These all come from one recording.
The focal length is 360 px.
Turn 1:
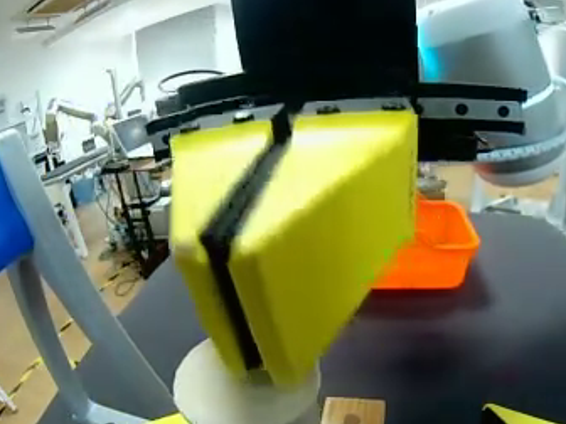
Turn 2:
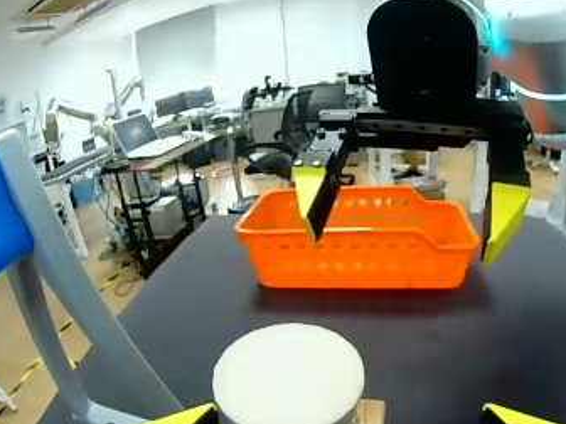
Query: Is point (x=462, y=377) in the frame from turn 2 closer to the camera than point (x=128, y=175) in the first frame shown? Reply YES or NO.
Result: YES
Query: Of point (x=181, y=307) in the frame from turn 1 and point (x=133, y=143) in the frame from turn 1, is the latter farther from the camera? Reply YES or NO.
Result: YES
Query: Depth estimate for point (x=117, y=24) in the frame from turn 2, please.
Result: 4.57 m
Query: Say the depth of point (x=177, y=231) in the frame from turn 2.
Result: 2.54 m
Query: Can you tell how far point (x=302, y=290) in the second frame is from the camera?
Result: 0.45 m
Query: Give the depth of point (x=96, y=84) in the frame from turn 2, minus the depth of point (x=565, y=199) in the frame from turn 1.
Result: 3.18 m
